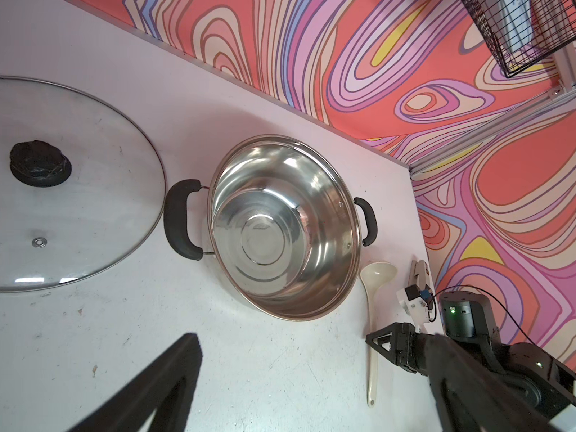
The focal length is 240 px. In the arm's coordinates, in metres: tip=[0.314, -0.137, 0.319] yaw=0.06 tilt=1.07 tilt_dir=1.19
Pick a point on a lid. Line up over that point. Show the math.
Lid: at (67, 173)
Where the gripper would land: (169, 341)
Gap right in the picture ≈ -0.148 m
Gap up in the picture ≈ 0.166 m
Picture right, in the arm's axes = (cos(yaw), sin(yaw)) = (cos(0.06), sin(0.06)) = (0.998, 0.060)
Picture up, in the arm's axes = (-sin(yaw), cos(yaw)) = (-0.060, 0.998)
Move = gap right × picture right + gap up × picture up = -0.148 × (0.998, 0.060) + 0.166 × (-0.060, 0.998) = (-0.158, 0.157) m
Goal = tip + move = (0.314, -0.137) + (-0.158, 0.157) = (0.156, 0.020) m
Length of the move = √((-0.158)² + 0.157²) = 0.223 m
Lined up to begin with (within 0.02 m)? 0.223 ≥ 0.02, so no
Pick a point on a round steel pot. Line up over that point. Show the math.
Round steel pot: at (283, 221)
Where the gripper would land: (169, 341)
Gap right in the picture ≈ 0.155 m
Gap up in the picture ≈ 0.198 m
Picture right, in the arm's axes = (cos(yaw), sin(yaw)) = (cos(0.06), sin(0.06)) = (0.998, 0.060)
Picture up, in the arm's axes = (-sin(yaw), cos(yaw)) = (-0.060, 0.998)
Move = gap right × picture right + gap up × picture up = 0.155 × (0.998, 0.060) + 0.198 × (-0.060, 0.998) = (0.143, 0.207) m
Goal = tip + move = (0.314, -0.137) + (0.143, 0.207) = (0.457, 0.070) m
Length of the move = √(0.143² + 0.207²) = 0.252 m
Lined up to begin with (within 0.02 m)? 0.252 ≥ 0.02, so no
